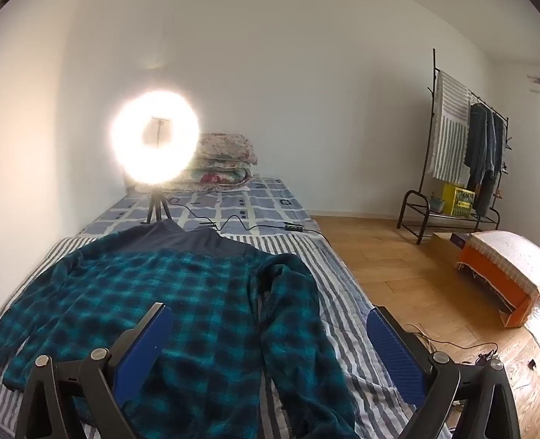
Give me the range from the camera to the spot at pixel [260, 112]. I need it in inches. Tell me briefly.
Answer:
Close to 69.8 inches.
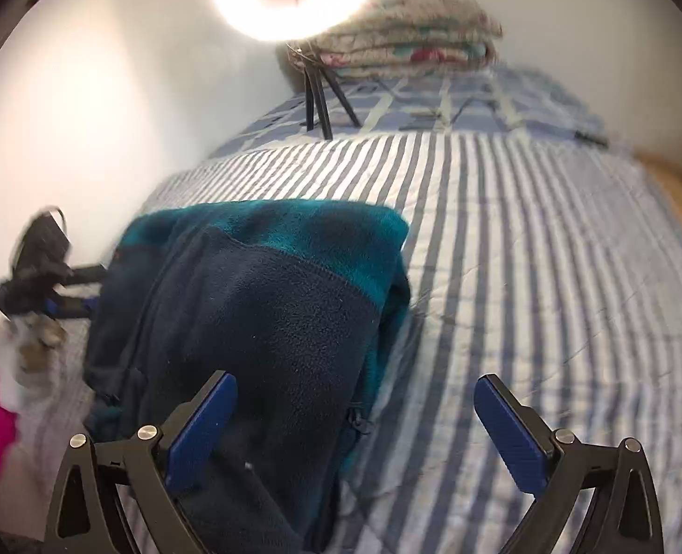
Give me the range from the camera to the spot at pixel [437, 227]. I need it in inches. Tell me briefly.
Answer:
Close to 9.9 inches.
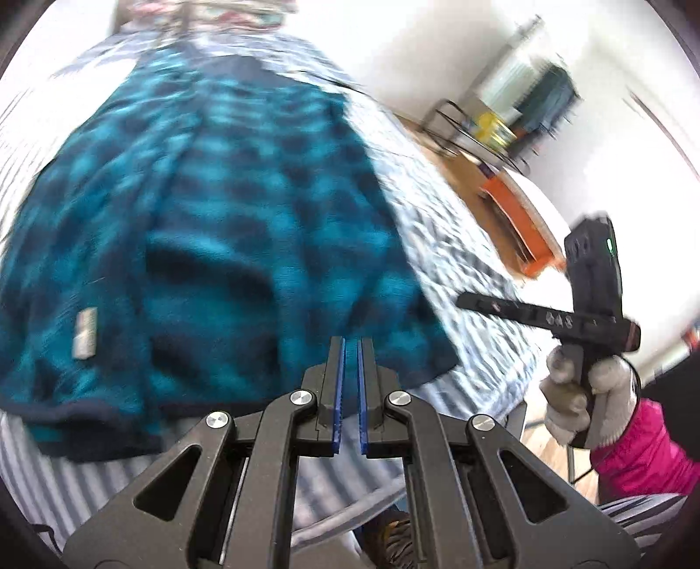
Give me the range from the camera to the spot at pixel [431, 231]. I need it in inches. Tell me briefly.
Answer:
Close to 14.5 inches.
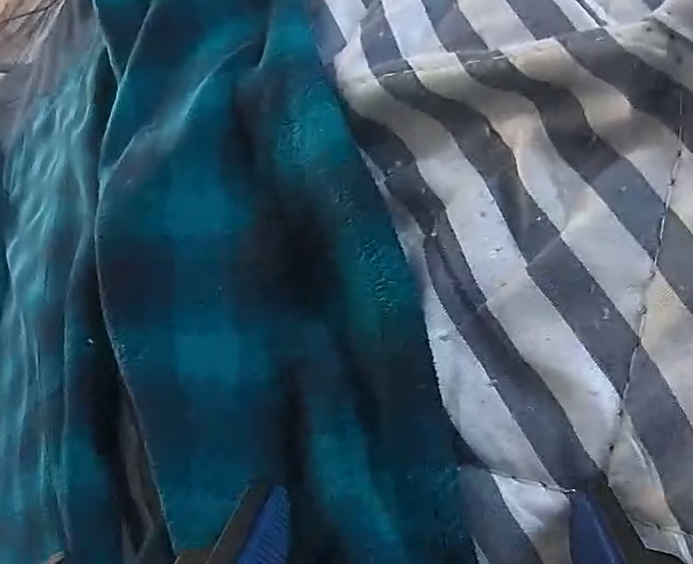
Give me the range from the camera to the spot at pixel [214, 329]. I need it in inches. Tell me briefly.
Answer:
Close to 6.3 inches.
